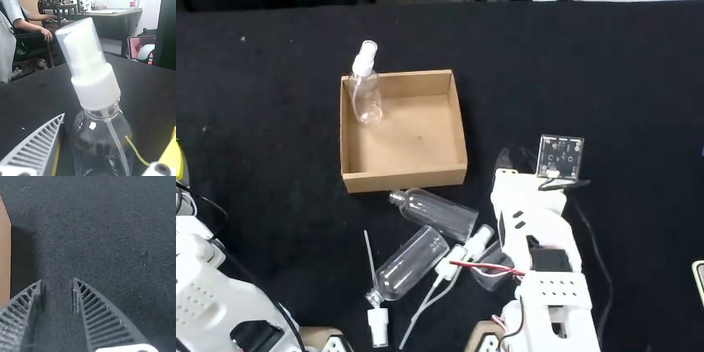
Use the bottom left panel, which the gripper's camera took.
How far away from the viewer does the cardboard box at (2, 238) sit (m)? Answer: 0.217 m
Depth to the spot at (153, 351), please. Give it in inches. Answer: 3.5 in
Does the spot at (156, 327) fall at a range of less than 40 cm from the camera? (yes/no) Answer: Yes
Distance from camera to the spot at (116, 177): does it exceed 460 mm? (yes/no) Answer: No
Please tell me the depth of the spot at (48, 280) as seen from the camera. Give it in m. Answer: 0.230 m
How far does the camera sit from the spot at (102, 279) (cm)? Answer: 23.0 cm
